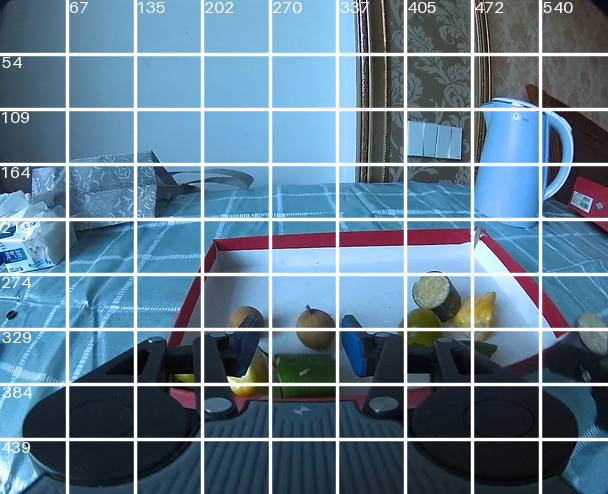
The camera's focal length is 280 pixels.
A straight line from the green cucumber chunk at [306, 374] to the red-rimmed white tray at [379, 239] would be 19.3 cm long.
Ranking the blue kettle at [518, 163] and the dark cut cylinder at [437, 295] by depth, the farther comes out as the blue kettle.
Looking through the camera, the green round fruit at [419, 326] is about 18.3 cm away.
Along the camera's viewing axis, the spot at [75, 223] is 38.1 cm out.
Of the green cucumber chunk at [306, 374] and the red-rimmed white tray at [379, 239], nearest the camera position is the green cucumber chunk.
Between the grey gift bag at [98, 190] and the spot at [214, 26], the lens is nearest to the grey gift bag at [98, 190].
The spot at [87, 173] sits 38.2 cm from the camera.
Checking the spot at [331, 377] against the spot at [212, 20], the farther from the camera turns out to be the spot at [212, 20].
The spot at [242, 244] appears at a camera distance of 29.7 cm.
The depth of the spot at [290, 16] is 50.1 cm.
